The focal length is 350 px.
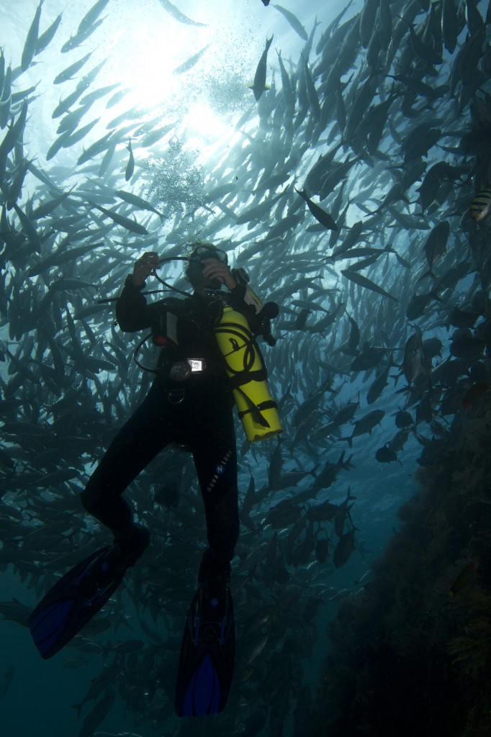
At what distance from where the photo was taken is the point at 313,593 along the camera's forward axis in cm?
1427

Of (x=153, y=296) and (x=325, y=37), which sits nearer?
(x=325, y=37)

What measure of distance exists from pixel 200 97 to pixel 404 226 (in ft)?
21.6

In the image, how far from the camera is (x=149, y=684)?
9508 millimetres

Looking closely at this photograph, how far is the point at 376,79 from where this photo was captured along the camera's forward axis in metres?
5.52

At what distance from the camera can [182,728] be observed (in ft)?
35.7

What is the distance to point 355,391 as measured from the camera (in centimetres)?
1802

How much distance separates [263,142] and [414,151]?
373 cm

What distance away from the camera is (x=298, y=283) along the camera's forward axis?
24.6 ft

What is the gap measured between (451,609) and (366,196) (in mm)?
9584

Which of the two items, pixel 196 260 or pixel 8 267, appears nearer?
pixel 196 260

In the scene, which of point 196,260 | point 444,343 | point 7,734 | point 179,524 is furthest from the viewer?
point 7,734

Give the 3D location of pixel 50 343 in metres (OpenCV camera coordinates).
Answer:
(-3.12, -0.40, 5.63)

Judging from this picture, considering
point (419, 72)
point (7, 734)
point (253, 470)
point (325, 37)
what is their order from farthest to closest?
point (7, 734)
point (253, 470)
point (325, 37)
point (419, 72)

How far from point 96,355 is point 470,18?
32.0ft

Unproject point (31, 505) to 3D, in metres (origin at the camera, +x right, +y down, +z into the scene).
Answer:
(-4.47, 2.86, 7.37)

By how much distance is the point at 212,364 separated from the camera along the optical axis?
3076 millimetres

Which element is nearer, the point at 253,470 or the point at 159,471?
the point at 159,471

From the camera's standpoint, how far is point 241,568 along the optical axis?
22.3 feet

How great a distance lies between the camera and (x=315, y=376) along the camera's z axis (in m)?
10.2

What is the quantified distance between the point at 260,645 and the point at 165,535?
2646mm

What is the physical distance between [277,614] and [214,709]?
253 inches

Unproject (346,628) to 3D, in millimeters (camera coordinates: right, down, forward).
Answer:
(2799, 7203, 9766)
